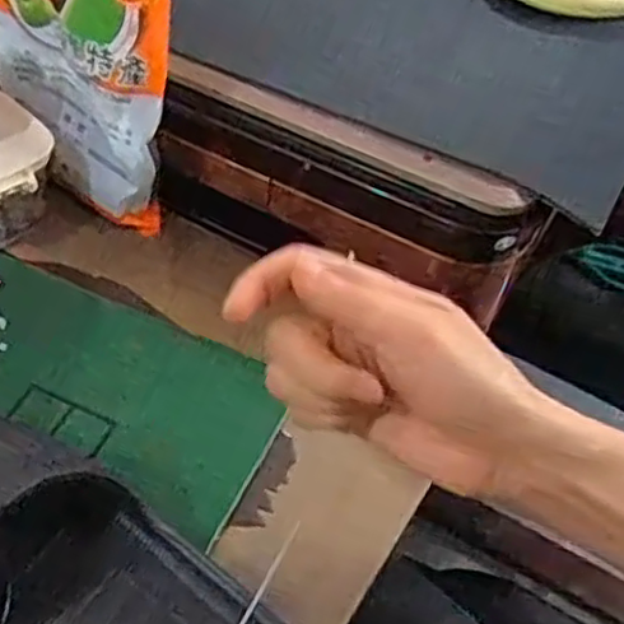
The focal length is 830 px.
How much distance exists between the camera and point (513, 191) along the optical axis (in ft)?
1.637

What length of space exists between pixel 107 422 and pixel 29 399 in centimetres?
5.0

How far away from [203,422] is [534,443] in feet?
0.679

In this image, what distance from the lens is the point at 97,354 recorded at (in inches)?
19.60

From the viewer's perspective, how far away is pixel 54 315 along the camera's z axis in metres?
0.513

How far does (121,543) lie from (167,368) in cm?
13.1

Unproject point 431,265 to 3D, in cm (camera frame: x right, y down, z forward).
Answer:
(7.5, -2.9, 54.4)

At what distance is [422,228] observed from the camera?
0.531 m

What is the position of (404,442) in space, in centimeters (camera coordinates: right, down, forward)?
(3.8, 5.4, 35.0)

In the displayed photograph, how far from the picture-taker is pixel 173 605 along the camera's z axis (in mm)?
377

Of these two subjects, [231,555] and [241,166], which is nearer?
[231,555]

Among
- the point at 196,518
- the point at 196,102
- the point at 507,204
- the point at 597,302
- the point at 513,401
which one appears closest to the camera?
the point at 513,401

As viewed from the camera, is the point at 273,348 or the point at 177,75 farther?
the point at 177,75

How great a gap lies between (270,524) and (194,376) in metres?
0.101

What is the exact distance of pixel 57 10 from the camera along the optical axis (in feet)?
1.644

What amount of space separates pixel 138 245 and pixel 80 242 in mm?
40

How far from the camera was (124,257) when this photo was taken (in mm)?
566

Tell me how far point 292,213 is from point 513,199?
0.488ft

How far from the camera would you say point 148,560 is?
387mm

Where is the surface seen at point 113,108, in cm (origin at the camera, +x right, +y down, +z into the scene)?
(-12.5, -12.8, 52.2)

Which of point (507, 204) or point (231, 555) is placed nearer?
point (231, 555)

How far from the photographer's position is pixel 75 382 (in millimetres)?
483

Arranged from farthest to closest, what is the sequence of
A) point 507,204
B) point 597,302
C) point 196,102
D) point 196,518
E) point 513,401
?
1. point 597,302
2. point 196,102
3. point 507,204
4. point 196,518
5. point 513,401
